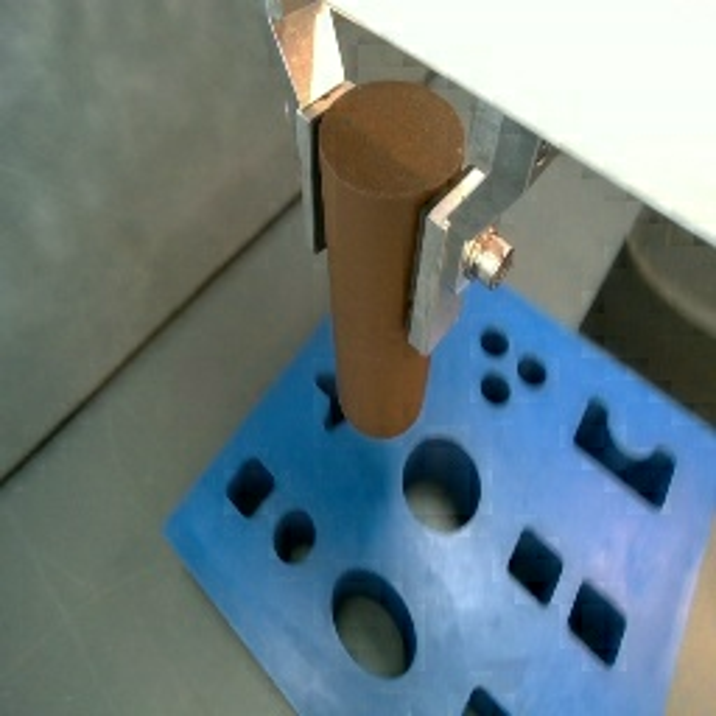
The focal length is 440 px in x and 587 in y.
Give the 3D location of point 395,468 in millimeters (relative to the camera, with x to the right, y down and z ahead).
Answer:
(26, 45, 244)

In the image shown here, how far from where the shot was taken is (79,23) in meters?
0.304

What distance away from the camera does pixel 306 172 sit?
0.138m

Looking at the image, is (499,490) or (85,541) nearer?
(499,490)

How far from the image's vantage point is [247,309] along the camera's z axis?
1.166ft

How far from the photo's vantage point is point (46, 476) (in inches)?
11.71

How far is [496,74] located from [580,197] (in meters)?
0.390

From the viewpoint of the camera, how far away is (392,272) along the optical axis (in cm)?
12.9

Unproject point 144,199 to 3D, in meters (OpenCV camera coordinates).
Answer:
(-0.157, -0.092, 0.332)

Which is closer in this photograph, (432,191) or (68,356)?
(432,191)

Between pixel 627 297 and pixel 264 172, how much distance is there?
0.295m

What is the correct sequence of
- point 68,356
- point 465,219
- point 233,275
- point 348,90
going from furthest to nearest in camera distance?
1. point 233,275
2. point 68,356
3. point 348,90
4. point 465,219

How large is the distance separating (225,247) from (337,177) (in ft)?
0.896

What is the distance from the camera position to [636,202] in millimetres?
403

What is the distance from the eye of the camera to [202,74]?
35.1cm

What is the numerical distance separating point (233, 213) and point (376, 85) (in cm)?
26.1

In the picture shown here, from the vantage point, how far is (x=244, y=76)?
1.215 feet

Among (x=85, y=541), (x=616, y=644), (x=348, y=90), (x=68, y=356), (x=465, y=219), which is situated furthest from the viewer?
(x=68, y=356)

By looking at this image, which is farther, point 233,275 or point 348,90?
point 233,275

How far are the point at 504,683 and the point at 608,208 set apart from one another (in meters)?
0.340

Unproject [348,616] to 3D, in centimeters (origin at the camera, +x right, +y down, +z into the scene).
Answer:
(-0.1, 11.2, 25.5)

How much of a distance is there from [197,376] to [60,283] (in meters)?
0.104

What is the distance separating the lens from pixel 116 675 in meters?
0.245
